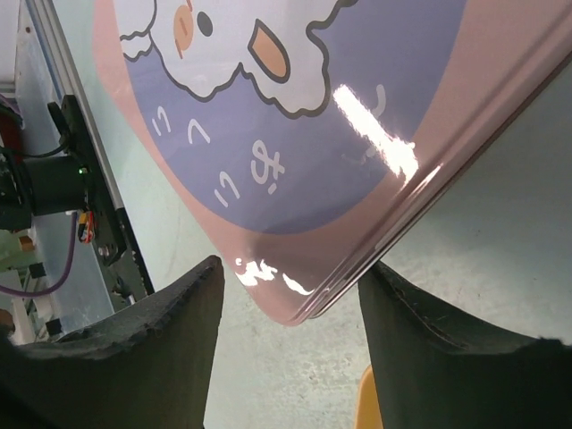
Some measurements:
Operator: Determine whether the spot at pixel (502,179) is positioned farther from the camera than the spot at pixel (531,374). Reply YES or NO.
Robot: YES
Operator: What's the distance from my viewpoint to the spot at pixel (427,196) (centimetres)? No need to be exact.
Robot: 9
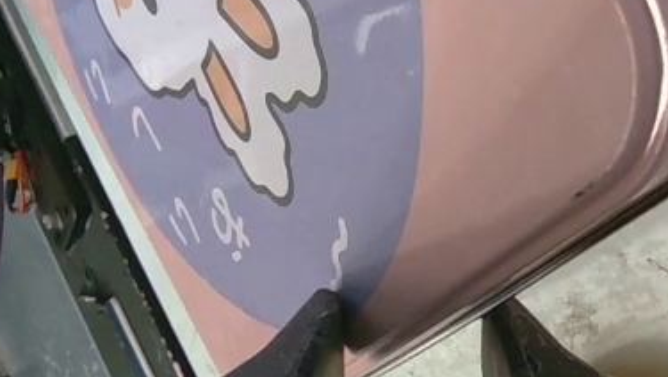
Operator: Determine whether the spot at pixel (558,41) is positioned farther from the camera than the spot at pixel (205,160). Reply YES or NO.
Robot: NO
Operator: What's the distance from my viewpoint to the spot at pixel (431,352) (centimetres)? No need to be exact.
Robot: 24
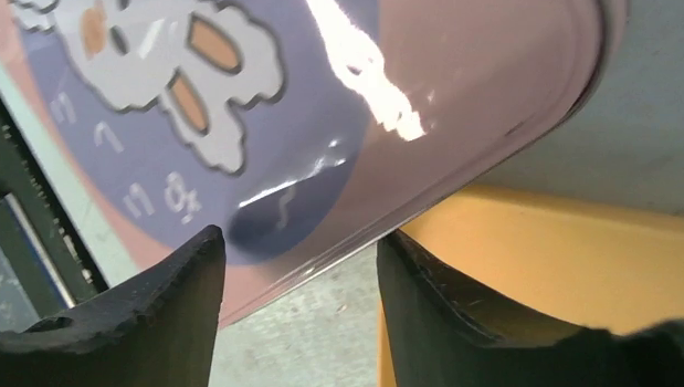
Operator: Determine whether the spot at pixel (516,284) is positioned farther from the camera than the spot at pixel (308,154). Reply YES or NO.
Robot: YES
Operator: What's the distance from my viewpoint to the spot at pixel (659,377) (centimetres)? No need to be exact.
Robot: 4
